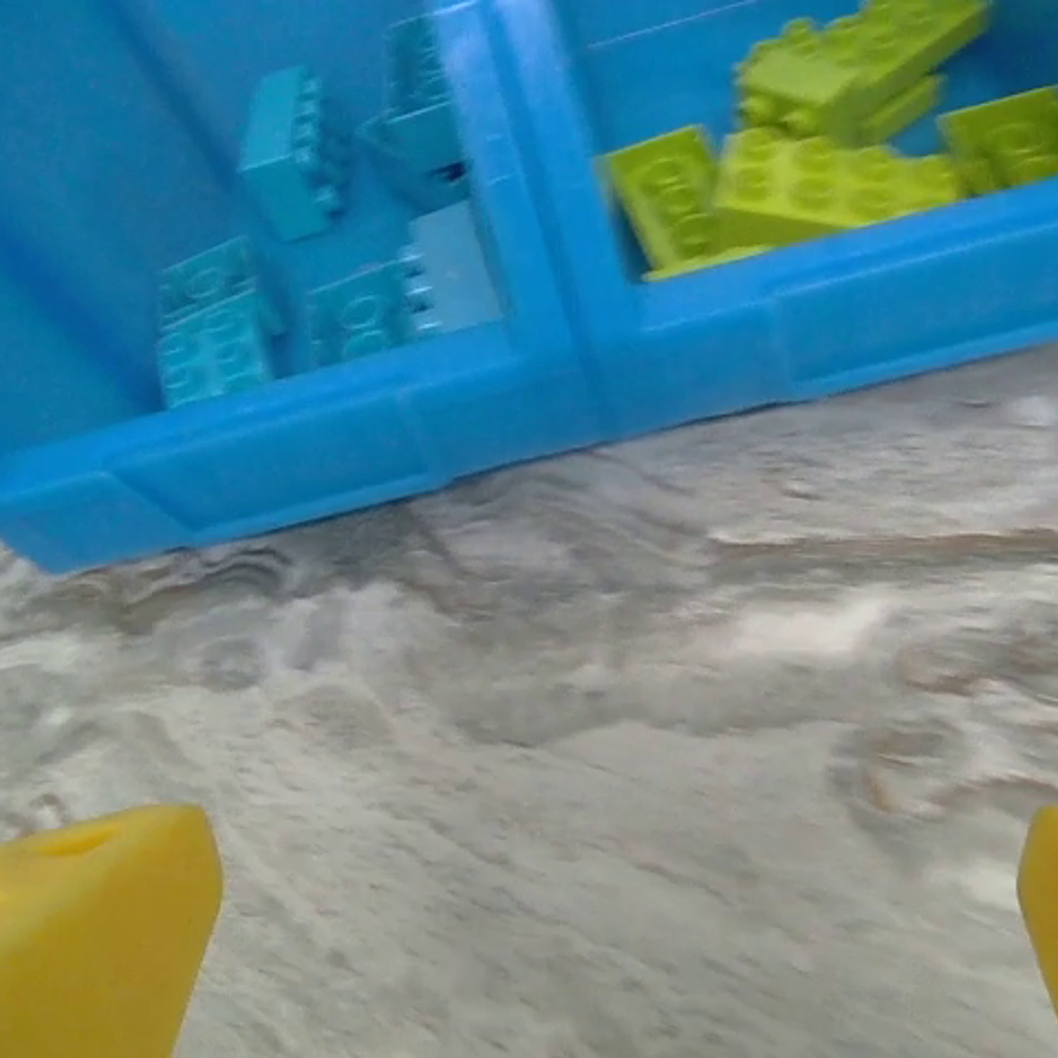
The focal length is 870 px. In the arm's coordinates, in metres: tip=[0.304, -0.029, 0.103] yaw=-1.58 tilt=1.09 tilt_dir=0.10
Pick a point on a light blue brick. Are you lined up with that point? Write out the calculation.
Light blue brick: pixel (296, 155)
Going straight down, the gripper lands at: (712, 983)
Gap right in the image ≈ -0.122 m
Gap up in the image ≈ 0.254 m
Image right, in the arm's axes = (cos(yaw), sin(yaw)) = (cos(-1.58), sin(-1.58)) = (-0.009, -1.000)
Image up, in the arm's axes = (-sin(yaw), cos(yaw)) = (1.000, -0.009)
Move = gap right × image right + gap up × image up = -0.122 × (-0.009, -1.000) + 0.254 × (1.000, -0.009) = (0.255, 0.120) m
New position = tip + move = (0.304, -0.029) + (0.255, 0.120) = (0.559, 0.091) m
Distance to move = √(0.255² + 0.120²) = 0.282 m
Lined up (within 0.02 m)? 0.282 ≥ 0.02, so no
